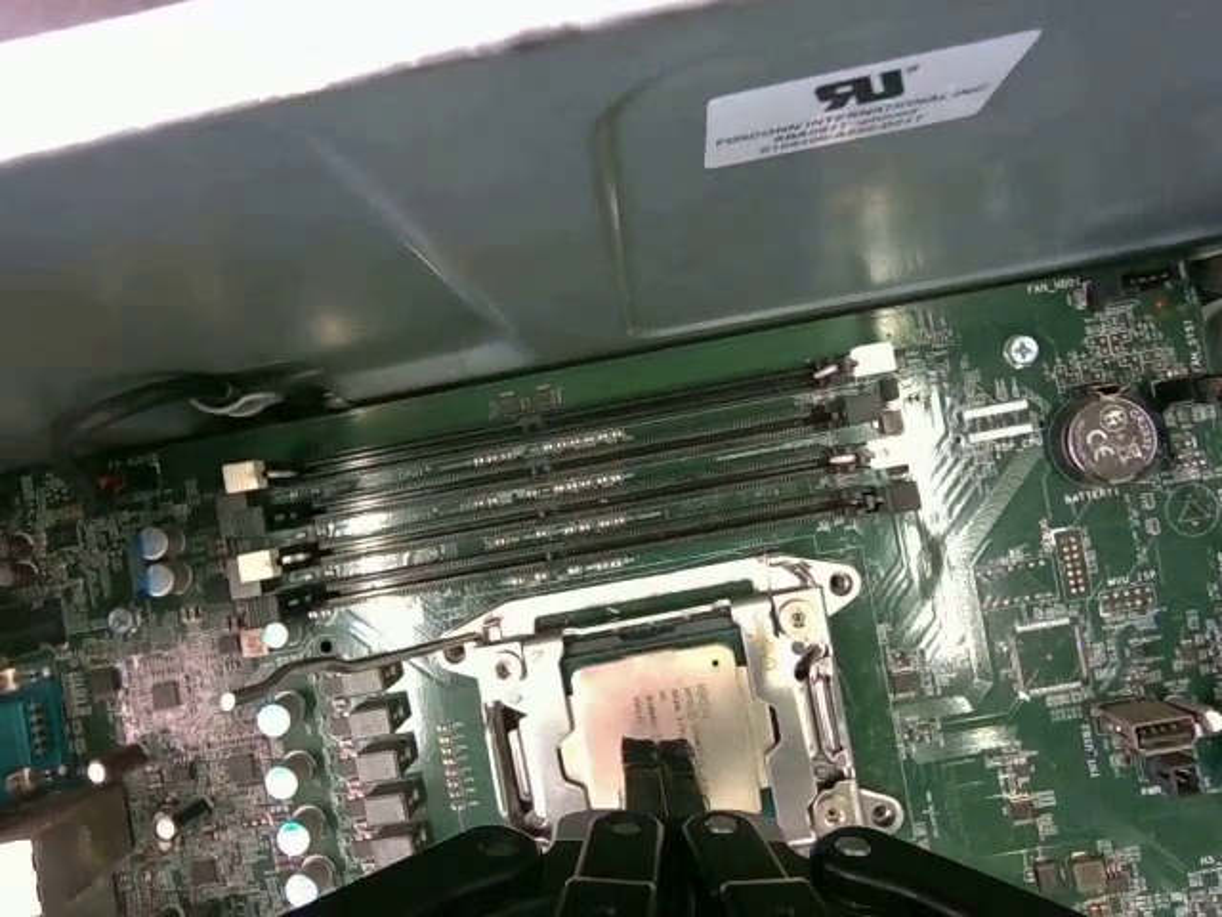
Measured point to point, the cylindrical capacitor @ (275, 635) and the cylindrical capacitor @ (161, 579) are 3.1 centimeters apart.
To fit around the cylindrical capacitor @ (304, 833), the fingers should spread 1.1 centimeters.
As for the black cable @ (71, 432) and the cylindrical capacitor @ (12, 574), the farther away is the cylindrical capacitor.
